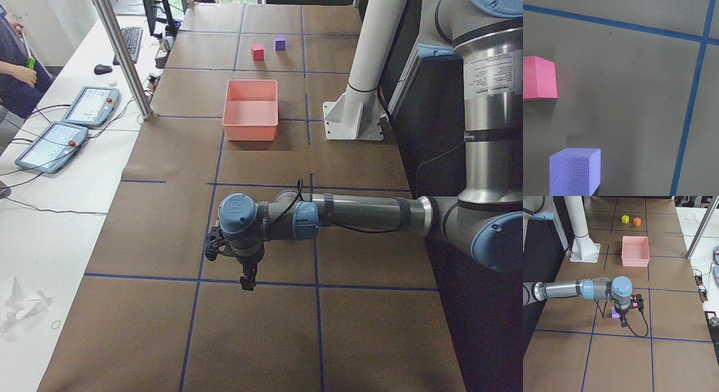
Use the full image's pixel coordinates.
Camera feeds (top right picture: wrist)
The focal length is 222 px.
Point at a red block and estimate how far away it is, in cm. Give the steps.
Location: (528, 78)
Edges: (526, 56), (528, 99)
Apparent size = sqrt((528 - 526)^2 + (99 - 56)^2) = 43 px
True size: about 6.3 cm
Distance = focal length * true size / apparent size = 222 * 6.3 / 43 = 32.5 cm
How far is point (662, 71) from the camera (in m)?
0.377
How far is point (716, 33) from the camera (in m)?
0.373
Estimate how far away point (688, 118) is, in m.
0.375
